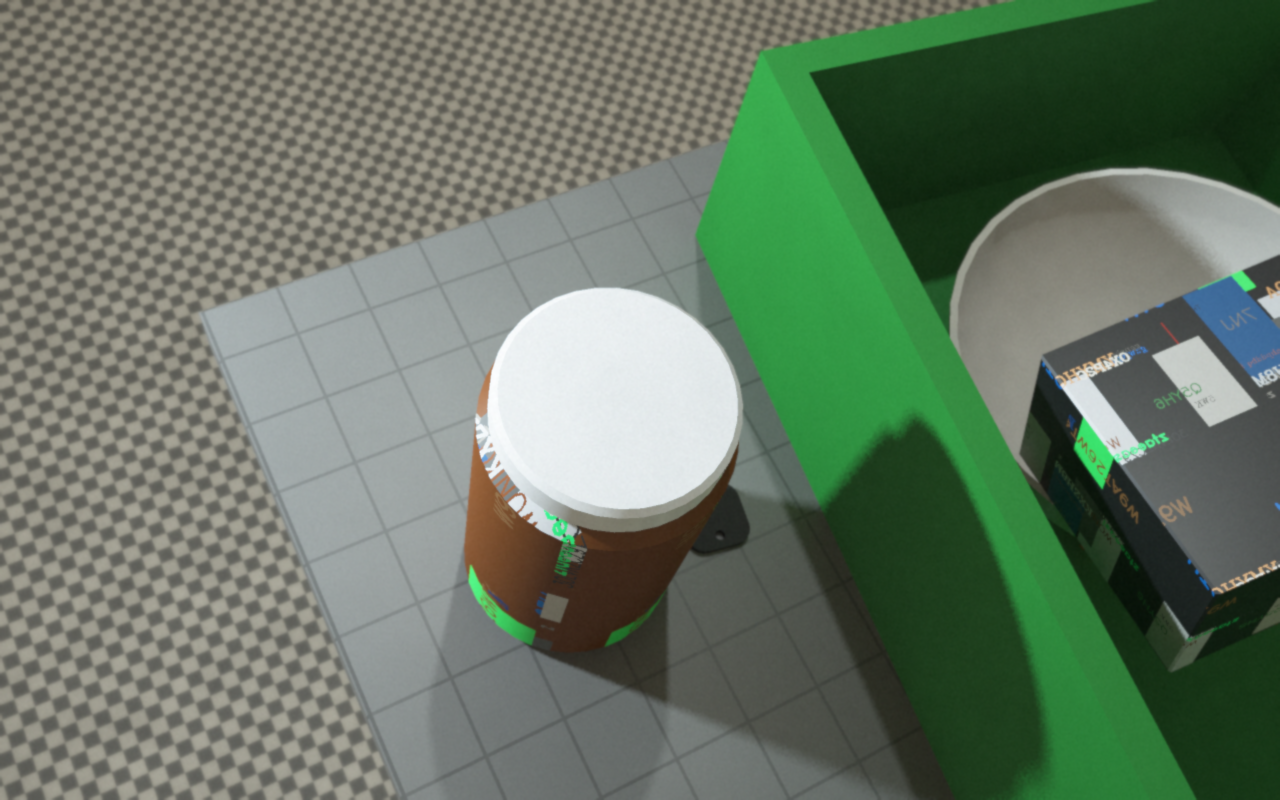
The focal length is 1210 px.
Determine whether the jar at 596,465 is located at a distance greater than 20 cm from the camera. Reply YES or NO. -> YES
How much distance separates the camera from the point at 141,389? [cm] A rough figure will do. -> 141
Distance from the jar at 596,465 to the point at 935,605? [cm] A rough figure will do. -> 16
Which is closer to the camera if you compare the point at 663,549 and the point at 935,605? -> point at 663,549
Report the point-to-point distance between the point at 542,397 and the point at 141,389. [cm] A rough figure will do. -> 120
How far back from the lens is the point at 634,592? [cm] A rough figure will do. -> 39
is the point at 882,278 behind the point at 757,332 depth-wise
Reply YES or NO. -> NO
